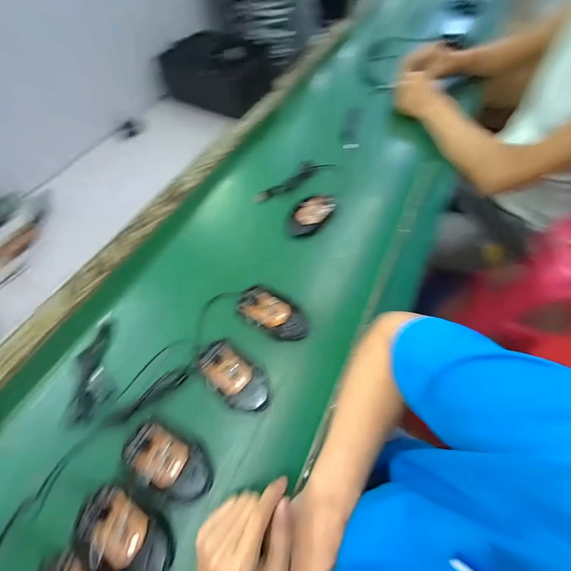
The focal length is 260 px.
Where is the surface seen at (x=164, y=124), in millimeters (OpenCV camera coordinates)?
(-311, -412, 659)

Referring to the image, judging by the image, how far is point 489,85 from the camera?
0.75 metres

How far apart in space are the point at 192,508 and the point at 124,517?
0.233ft

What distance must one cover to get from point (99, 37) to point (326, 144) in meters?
0.56

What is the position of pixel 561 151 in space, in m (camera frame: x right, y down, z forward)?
(0.593, -0.287, 0.553)

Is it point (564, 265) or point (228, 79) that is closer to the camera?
point (228, 79)

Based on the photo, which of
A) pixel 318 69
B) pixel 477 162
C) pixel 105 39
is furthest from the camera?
pixel 318 69

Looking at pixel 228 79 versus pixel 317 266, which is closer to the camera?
pixel 317 266

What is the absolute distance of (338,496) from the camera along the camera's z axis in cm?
26.3

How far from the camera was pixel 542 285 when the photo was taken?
108.4cm

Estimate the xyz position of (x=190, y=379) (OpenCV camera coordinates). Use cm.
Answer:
(-12.8, 12.5, 34.5)

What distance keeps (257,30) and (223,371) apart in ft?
2.77

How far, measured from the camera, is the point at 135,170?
614 millimetres

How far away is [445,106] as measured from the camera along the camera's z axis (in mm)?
568

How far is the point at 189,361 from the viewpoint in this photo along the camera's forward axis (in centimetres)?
35.7

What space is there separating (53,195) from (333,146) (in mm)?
592

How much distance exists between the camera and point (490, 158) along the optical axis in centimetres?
50.5

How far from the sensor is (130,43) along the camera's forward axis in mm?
617

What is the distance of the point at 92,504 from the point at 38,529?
0.07 meters

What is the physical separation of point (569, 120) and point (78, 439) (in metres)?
1.02

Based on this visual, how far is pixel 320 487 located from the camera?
10.79 inches

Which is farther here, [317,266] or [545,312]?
[545,312]

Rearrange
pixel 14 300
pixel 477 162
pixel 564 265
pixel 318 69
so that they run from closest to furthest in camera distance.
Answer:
pixel 14 300, pixel 477 162, pixel 318 69, pixel 564 265
